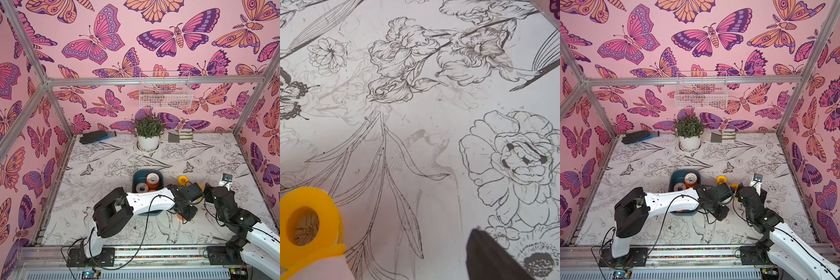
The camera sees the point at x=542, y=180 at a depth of 26.8 cm.
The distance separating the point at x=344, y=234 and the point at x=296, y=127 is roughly 11.8 cm.
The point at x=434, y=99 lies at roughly 29.5 cm from the camera.
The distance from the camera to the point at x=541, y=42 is 34.8 cm.
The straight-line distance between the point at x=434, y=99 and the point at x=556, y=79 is 13.9 cm.
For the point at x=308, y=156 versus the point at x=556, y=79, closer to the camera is the point at x=308, y=156.
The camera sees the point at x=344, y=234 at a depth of 22.4 cm.
